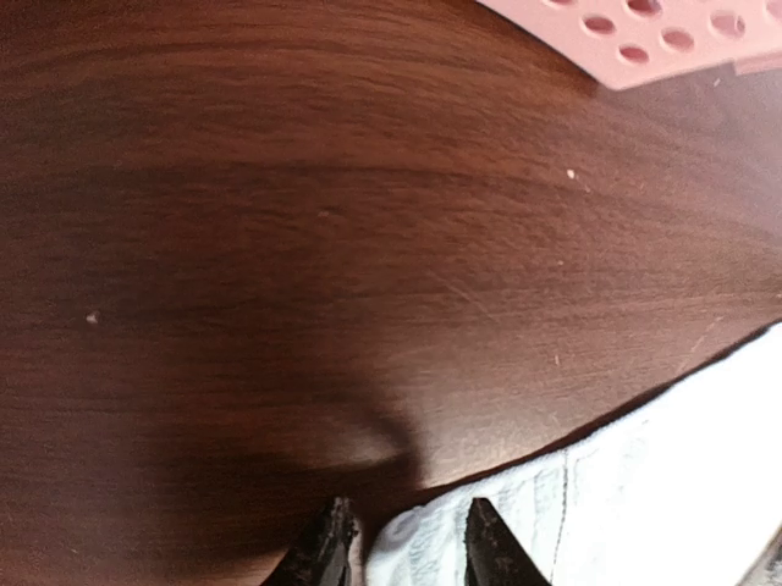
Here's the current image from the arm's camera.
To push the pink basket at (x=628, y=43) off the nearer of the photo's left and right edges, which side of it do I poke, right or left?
left
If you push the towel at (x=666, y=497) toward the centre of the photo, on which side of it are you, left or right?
right
